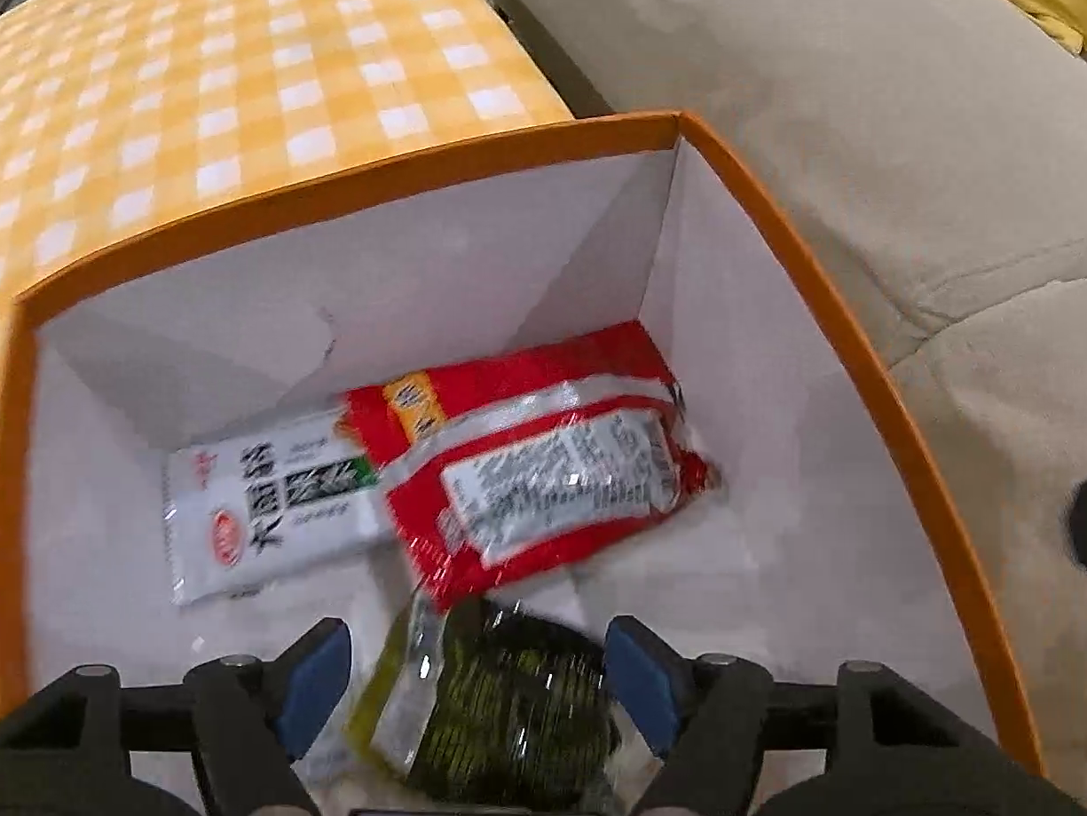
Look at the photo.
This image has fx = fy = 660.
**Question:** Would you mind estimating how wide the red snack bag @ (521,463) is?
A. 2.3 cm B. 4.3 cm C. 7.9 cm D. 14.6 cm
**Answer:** C. 7.9 cm

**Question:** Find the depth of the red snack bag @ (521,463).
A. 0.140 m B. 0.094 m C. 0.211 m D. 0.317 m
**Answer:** C. 0.211 m

